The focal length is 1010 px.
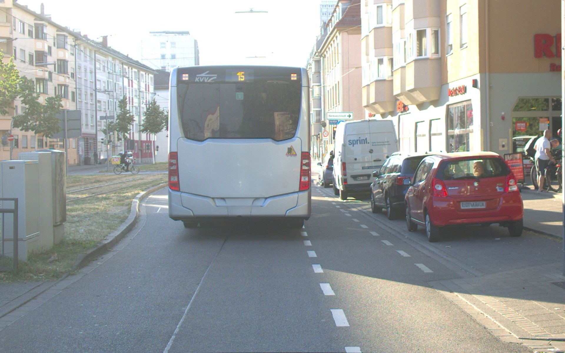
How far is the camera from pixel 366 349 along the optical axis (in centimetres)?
790

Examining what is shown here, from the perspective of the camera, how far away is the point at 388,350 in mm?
7921

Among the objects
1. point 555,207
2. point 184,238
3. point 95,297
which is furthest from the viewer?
point 555,207

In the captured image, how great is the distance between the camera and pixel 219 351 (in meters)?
7.79

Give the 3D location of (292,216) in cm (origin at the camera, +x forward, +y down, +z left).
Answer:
(1735, 74, -20)

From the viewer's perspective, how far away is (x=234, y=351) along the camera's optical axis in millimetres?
7801

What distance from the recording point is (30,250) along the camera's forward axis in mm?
12987

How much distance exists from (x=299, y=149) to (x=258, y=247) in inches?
75.4

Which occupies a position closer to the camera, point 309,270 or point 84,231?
point 309,270

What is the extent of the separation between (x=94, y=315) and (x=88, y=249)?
208 inches

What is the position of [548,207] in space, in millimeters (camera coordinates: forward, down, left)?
(22687, 775, -6032)

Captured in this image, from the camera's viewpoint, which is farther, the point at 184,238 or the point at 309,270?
the point at 184,238

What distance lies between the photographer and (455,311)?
387 inches

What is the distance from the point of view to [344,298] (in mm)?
10778

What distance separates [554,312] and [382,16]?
45.3 metres

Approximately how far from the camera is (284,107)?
17.3 meters

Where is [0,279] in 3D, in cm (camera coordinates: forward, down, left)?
(1179, 123, 328)

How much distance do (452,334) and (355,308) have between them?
1.61 metres

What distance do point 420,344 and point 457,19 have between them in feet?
106

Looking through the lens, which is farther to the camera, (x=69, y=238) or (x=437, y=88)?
(x=437, y=88)

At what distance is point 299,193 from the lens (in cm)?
1734

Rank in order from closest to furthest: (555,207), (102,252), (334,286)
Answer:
(334,286) → (102,252) → (555,207)

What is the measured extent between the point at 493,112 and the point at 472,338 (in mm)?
26673
